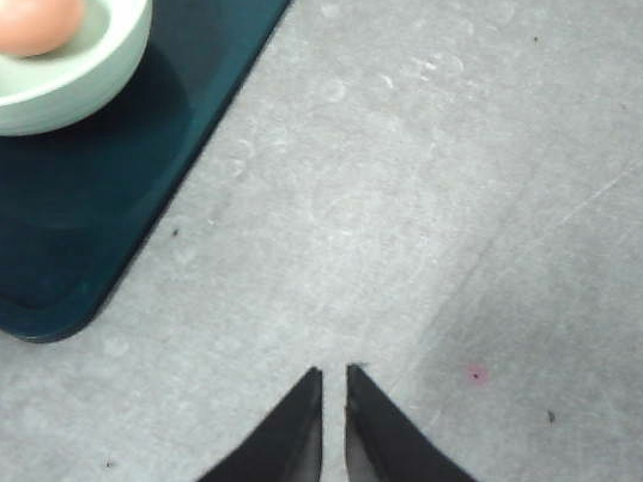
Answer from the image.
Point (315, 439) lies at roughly 0.10 meters from the camera.
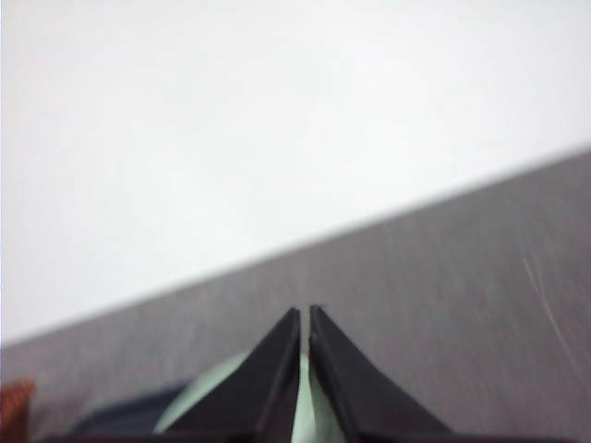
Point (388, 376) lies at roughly 0.37 meters from the camera.
